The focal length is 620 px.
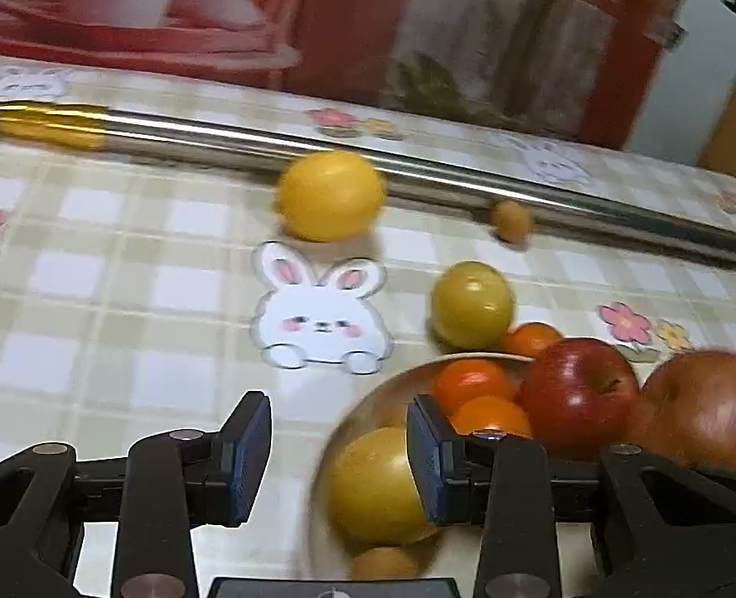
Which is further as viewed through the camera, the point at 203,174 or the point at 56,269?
the point at 203,174

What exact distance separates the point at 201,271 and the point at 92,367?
0.086 metres

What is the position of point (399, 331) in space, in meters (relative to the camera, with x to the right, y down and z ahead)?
(0.017, 0.017, 0.324)

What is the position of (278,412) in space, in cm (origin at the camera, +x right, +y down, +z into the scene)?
(-3.9, 5.0, 26.5)

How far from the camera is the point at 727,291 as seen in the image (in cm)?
44.7

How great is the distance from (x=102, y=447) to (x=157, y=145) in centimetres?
21.8

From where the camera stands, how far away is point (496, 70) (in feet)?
2.417

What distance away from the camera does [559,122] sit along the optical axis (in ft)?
2.628

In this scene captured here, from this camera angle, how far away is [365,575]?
0.618 ft

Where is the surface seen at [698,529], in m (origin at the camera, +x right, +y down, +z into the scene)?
(0.042, 0.030, 0.066)

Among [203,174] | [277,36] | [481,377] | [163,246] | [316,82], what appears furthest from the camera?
[316,82]

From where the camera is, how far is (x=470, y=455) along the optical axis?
106mm

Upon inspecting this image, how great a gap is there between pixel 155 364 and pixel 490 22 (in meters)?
0.612

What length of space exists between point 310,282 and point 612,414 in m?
0.175

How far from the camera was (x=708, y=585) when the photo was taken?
5.7 cm

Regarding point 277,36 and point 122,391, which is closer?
point 122,391

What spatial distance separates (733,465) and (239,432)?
0.453 feet

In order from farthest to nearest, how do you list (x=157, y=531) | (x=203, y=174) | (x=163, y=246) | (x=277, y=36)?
(x=277, y=36), (x=203, y=174), (x=163, y=246), (x=157, y=531)

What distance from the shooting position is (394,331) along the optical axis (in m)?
0.323

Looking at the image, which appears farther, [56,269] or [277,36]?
[277,36]

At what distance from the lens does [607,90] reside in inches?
30.57

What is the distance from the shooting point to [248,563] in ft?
0.690

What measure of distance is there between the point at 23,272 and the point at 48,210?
55 mm
